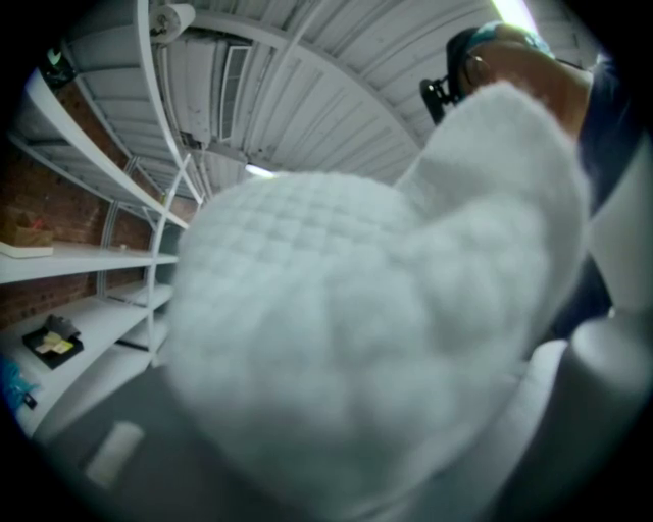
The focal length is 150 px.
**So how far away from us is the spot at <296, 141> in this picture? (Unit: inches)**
69.6 inches

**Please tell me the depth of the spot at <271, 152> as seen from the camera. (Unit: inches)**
79.5 inches

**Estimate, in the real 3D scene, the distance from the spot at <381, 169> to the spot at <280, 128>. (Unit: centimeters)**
156.5 centimeters

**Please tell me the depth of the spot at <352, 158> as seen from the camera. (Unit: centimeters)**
199.6 centimeters

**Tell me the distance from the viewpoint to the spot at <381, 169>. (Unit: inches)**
83.5 inches

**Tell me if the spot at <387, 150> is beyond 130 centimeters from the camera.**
Yes

